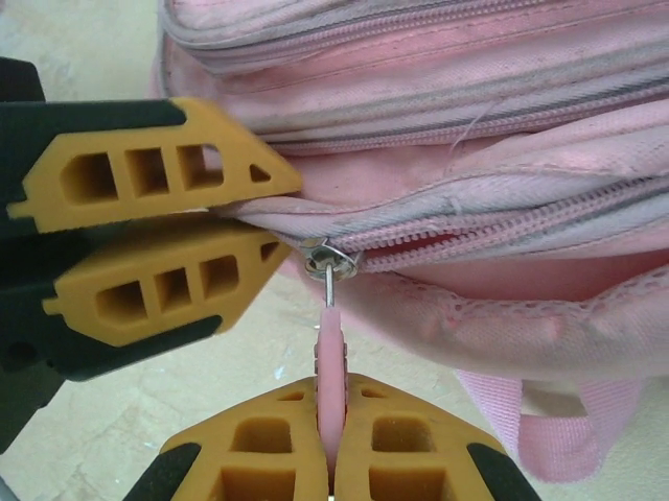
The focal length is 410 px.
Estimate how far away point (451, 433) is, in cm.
6.7
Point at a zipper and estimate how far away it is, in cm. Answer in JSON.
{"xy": [384, 255], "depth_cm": 11.1}
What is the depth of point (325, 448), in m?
0.065
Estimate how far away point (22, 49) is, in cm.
47.7
